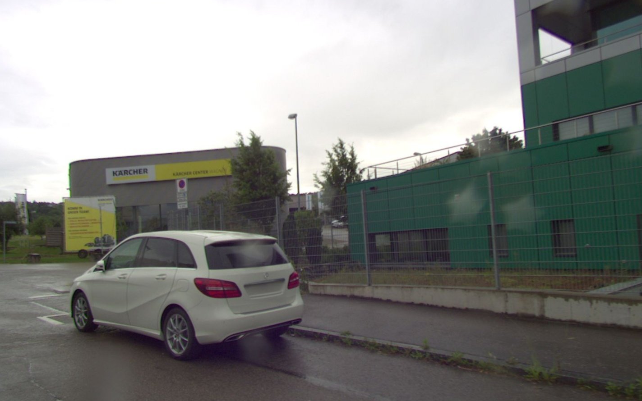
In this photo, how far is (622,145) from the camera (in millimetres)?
12400

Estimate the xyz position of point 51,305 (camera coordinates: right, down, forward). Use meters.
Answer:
(-6.67, 2.53, 10.66)

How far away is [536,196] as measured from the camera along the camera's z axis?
46.0 feet

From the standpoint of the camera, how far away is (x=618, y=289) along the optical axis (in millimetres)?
9382

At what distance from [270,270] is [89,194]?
4177 centimetres

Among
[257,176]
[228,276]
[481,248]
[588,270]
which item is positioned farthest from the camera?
[257,176]

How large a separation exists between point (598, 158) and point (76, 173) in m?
42.4

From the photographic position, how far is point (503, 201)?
584 inches

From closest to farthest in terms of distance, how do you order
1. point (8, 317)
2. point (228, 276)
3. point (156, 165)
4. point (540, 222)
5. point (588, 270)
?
1. point (228, 276)
2. point (8, 317)
3. point (588, 270)
4. point (540, 222)
5. point (156, 165)

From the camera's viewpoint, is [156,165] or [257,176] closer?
[257,176]

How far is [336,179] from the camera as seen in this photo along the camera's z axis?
78.4 feet

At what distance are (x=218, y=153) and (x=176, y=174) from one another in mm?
4331

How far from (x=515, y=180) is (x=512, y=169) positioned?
349mm

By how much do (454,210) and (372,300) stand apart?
848 centimetres

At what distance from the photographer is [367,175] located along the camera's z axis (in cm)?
2038

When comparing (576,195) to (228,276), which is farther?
(576,195)

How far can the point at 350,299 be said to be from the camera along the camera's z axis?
29.8ft

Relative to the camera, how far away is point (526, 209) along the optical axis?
1425 cm

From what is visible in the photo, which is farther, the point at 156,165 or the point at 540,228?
the point at 156,165

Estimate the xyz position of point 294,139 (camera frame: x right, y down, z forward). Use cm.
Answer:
(-156, -345, 2643)

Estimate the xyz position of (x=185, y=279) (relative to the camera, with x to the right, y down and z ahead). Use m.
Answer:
(-1.62, 0.91, 5.27)

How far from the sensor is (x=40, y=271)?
2335 centimetres

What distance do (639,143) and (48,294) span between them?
1711 cm
